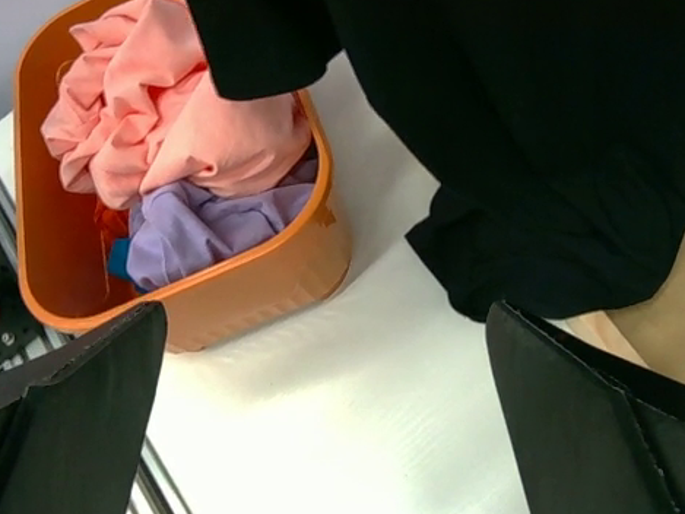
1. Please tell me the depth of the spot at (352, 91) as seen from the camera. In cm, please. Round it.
Roughly 66 centimetres.
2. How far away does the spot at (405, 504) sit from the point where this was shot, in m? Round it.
Roughly 0.47 metres.
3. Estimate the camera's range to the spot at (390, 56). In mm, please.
Roughly 331 millimetres.
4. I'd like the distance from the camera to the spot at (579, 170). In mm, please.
Roughly 434 millimetres.
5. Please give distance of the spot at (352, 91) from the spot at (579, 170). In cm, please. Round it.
Roughly 31 centimetres.
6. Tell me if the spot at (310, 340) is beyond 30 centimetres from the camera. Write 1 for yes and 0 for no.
1
